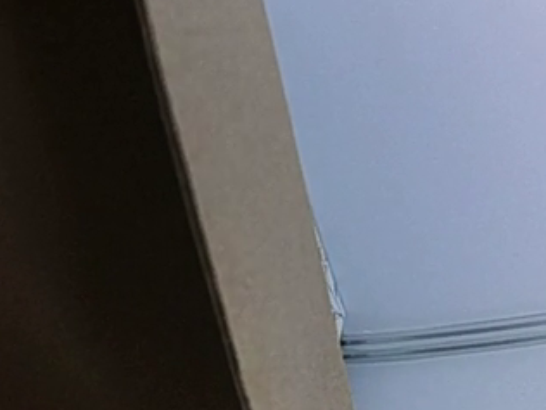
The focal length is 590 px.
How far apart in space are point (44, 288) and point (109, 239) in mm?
27

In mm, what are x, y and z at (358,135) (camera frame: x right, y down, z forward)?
(95, -76, 647)

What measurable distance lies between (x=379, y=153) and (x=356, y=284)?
204 millimetres

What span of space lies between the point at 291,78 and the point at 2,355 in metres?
0.510

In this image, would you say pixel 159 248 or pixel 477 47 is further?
pixel 477 47

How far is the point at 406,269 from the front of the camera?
74.1 centimetres

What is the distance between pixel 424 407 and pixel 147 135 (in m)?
0.684

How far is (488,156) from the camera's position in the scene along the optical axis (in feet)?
2.049

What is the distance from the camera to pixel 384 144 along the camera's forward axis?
2.117 feet

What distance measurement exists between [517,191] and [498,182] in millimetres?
27

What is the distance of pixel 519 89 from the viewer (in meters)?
0.572

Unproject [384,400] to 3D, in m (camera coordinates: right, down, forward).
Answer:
(0.144, 0.260, 0.743)

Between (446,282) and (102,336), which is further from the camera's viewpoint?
(446,282)

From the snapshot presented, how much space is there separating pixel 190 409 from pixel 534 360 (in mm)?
693

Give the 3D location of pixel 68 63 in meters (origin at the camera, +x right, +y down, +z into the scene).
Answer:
(-0.048, -0.032, 0.130)

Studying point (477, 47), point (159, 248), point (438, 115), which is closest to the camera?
point (159, 248)

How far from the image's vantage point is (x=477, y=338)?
75.8 centimetres

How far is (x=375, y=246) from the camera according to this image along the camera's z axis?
732mm

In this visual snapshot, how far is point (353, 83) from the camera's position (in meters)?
0.612

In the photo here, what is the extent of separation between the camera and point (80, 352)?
0.150 meters

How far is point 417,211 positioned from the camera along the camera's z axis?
688mm

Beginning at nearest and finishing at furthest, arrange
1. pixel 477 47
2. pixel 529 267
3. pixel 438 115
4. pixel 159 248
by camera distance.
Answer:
pixel 159 248
pixel 477 47
pixel 438 115
pixel 529 267

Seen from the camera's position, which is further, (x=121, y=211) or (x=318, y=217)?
(x=318, y=217)
